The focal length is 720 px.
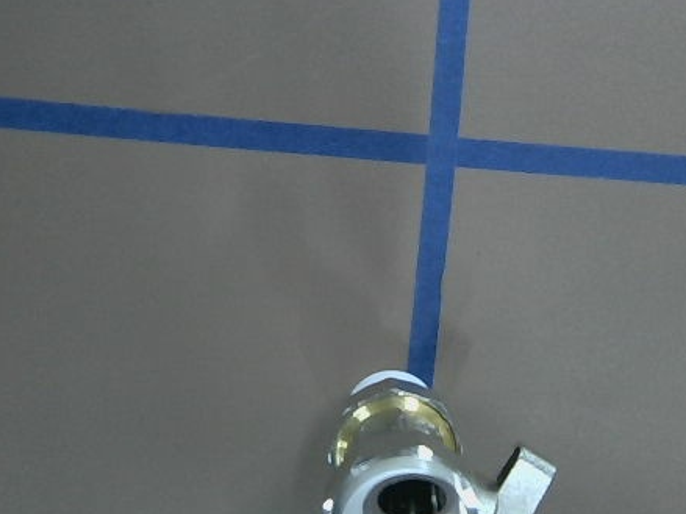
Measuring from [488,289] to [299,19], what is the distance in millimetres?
111

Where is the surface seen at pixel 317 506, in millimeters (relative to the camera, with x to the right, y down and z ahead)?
(-9, 91, 265)

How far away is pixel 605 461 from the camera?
10.23 inches

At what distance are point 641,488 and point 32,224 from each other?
0.775 feet

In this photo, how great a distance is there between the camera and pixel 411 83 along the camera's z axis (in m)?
0.24

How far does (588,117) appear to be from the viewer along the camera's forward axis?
239mm

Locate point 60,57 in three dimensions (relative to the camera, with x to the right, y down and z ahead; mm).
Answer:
(-92, -65, 240)

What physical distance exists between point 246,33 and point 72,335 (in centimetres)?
11.9

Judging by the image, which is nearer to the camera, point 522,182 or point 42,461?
point 522,182

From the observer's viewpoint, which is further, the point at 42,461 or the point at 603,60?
the point at 42,461

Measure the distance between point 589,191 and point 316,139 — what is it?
95 mm

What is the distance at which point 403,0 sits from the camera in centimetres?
23.5

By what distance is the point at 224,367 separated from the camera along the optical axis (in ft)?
0.84

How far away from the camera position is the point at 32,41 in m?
0.24

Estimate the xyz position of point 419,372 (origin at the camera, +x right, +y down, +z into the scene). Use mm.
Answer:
(27, 41, 256)

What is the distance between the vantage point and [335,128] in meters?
0.24

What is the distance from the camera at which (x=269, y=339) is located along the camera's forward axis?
255 mm

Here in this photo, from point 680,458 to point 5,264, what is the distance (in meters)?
0.25

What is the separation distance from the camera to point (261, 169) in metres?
0.24

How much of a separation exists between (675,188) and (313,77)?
0.425ft
